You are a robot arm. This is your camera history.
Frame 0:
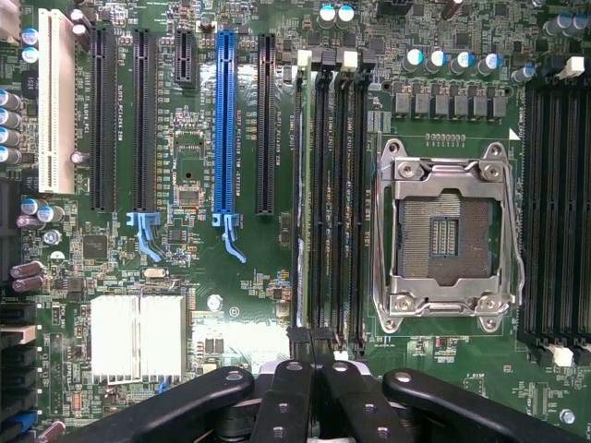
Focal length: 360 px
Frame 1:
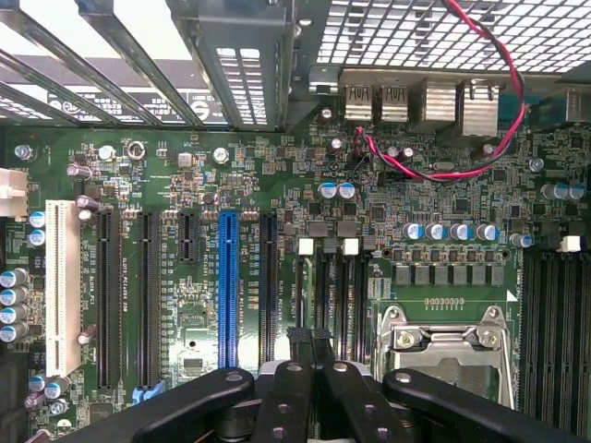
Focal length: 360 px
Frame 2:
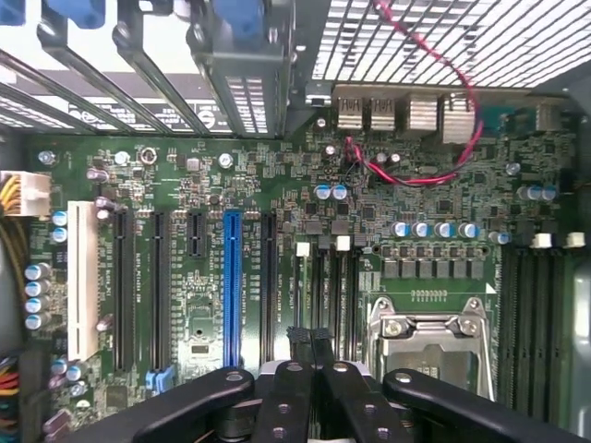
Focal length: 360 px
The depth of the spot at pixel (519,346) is 21.7 centimetres.
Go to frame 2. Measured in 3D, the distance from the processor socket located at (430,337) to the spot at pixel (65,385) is 21.3 centimetres.
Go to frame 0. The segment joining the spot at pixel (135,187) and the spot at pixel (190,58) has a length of 7.0 centimetres.
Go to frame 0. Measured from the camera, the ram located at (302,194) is 19.0 centimetres away.
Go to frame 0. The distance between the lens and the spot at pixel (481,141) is 19.6 centimetres.
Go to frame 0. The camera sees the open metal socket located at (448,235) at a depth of 19.3 centimetres.
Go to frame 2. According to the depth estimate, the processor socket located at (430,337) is 21.1 centimetres from the camera.
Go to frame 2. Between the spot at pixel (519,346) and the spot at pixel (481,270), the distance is 5.3 centimetres.
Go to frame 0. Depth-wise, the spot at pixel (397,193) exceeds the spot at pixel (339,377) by 8.4 centimetres.
